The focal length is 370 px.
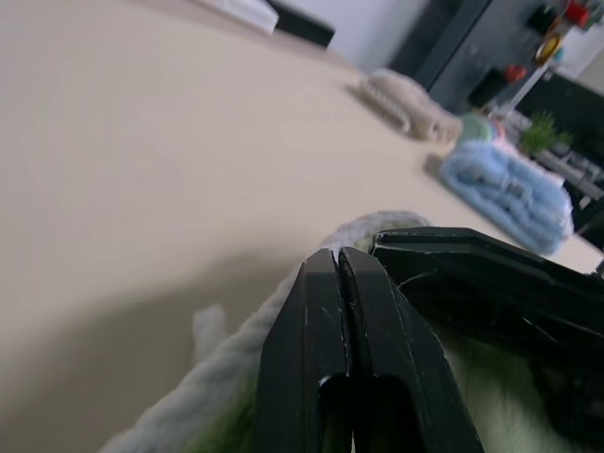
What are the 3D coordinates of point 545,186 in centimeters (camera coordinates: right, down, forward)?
(28.8, -5.1, 43.9)

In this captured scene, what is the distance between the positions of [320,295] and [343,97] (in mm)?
450

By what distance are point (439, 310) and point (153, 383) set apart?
84 mm

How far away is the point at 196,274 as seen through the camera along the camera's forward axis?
0.435 feet

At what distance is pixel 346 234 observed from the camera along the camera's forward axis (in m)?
0.11

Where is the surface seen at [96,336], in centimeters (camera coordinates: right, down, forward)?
(-5.5, 2.9, 9.8)

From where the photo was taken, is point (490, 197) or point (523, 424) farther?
point (490, 197)

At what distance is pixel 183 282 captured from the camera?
0.416 ft

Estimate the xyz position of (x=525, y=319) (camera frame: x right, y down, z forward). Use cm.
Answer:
(6.2, 2.5, 10.4)

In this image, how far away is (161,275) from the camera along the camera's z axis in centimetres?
12.5

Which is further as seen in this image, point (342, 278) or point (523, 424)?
point (523, 424)

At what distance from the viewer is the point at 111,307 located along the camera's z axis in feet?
0.35

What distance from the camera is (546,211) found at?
396 mm

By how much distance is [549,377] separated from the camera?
112 mm

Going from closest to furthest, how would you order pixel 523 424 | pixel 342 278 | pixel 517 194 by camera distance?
pixel 342 278 → pixel 523 424 → pixel 517 194

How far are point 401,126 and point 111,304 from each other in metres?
0.45

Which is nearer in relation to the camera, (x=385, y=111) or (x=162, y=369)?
(x=162, y=369)

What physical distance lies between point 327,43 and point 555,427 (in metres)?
0.72

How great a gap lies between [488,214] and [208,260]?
0.35m

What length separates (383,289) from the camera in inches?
2.87

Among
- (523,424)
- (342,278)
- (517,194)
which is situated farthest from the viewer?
(517,194)

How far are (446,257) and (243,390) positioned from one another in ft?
0.23

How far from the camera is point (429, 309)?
11.5 centimetres
